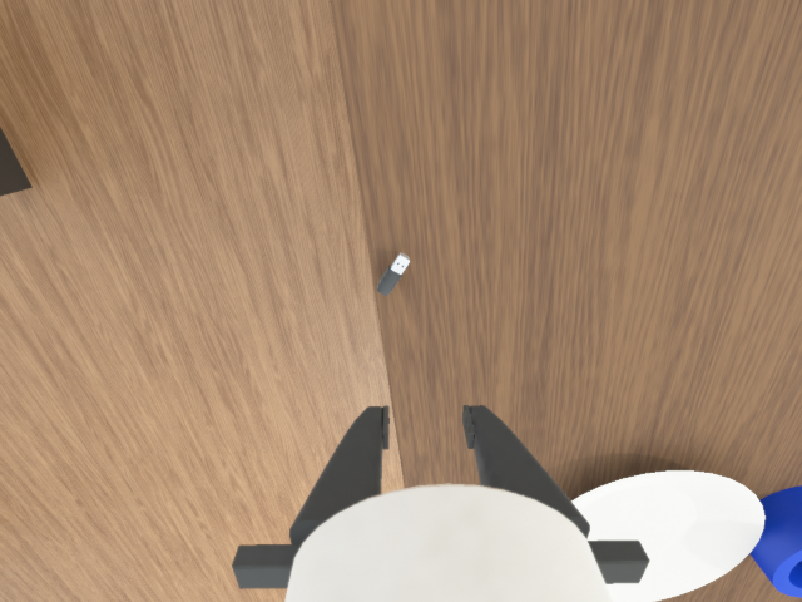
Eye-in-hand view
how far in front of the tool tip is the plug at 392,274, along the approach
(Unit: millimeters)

128 millimeters

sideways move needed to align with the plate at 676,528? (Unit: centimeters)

right 27.6 centimeters

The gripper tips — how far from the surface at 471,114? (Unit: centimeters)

17.3 centimeters

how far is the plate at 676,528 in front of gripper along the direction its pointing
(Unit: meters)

0.138 meters

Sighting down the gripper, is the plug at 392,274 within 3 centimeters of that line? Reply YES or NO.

YES

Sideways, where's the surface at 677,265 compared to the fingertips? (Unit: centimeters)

right 18.4 centimeters

